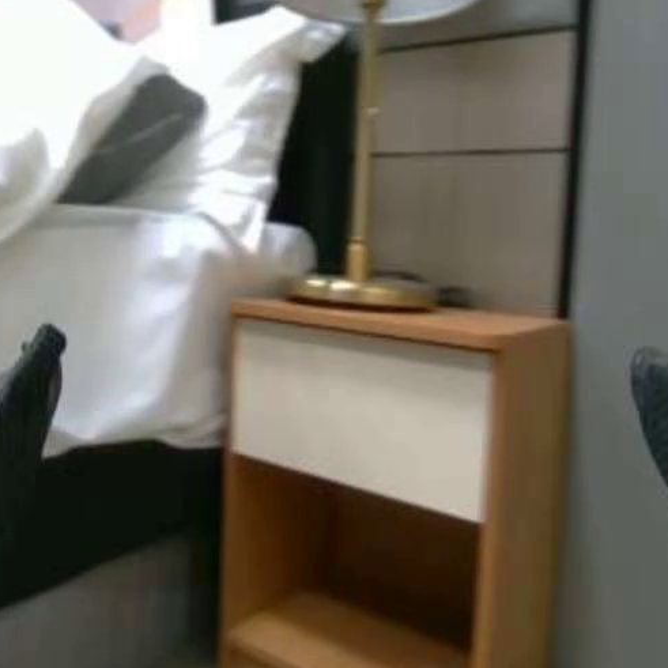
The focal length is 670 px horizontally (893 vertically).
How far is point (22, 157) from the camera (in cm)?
62.1
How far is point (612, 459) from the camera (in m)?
0.89
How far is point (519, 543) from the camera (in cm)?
77.7
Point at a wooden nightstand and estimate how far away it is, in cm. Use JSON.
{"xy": [393, 468], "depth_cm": 74.8}
